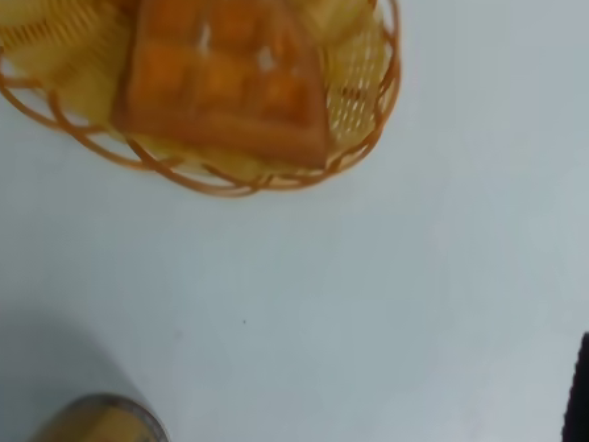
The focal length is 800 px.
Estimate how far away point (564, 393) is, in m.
0.357
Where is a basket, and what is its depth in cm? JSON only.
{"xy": [7, 3], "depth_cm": 34.3}
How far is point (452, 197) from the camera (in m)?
0.350
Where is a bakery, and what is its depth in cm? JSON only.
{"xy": [218, 49], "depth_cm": 32.0}
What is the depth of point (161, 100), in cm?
32.1
